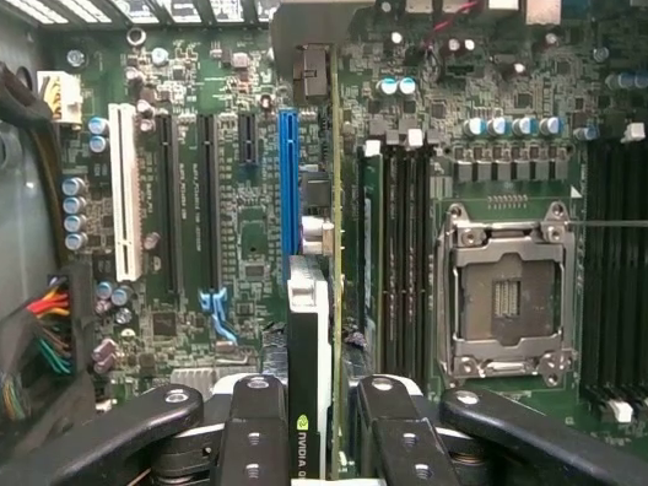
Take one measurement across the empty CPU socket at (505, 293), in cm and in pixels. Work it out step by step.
Physical size: about 8.3 cm
Opposite edges: (504, 375), (506, 223)
Size in the image = sqrt((506 - 504)^2 + (375 - 223)^2) = 152 px
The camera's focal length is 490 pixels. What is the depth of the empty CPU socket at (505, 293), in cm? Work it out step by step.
Distance from the camera = focal length * physical size / size in the image = 490 * 8.3 / 152 = 26.8 cm
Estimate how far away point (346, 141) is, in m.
0.249
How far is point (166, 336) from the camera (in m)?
0.252
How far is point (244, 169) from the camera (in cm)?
24.8
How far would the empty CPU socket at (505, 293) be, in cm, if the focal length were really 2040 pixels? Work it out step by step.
Distance from the camera = focal length * physical size / size in the image = 2040 * 8.3 / 152 = 111.4 cm
